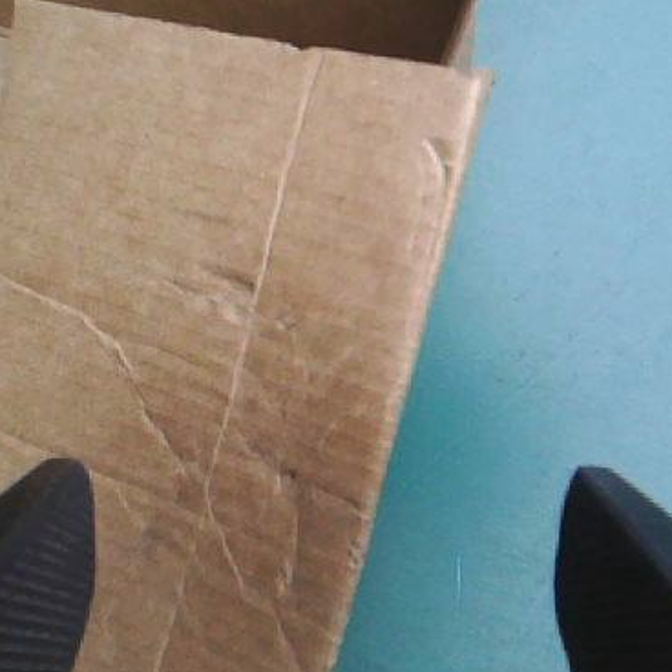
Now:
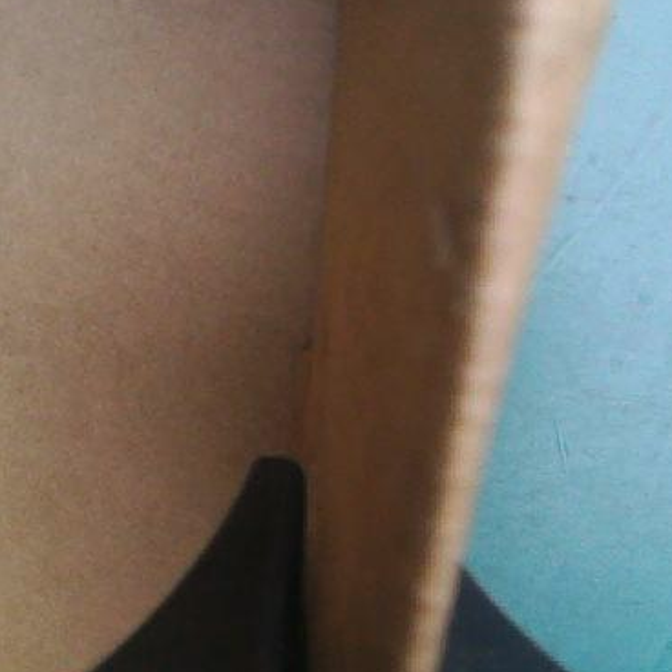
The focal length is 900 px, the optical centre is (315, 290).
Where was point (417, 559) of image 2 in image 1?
on the gripper
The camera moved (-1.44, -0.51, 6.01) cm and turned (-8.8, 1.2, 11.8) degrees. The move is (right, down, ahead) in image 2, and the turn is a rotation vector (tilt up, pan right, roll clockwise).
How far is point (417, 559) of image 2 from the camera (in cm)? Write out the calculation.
In image 1: it moves with the camera, so can't triangulate
Depth by eye ~ 9.2 cm
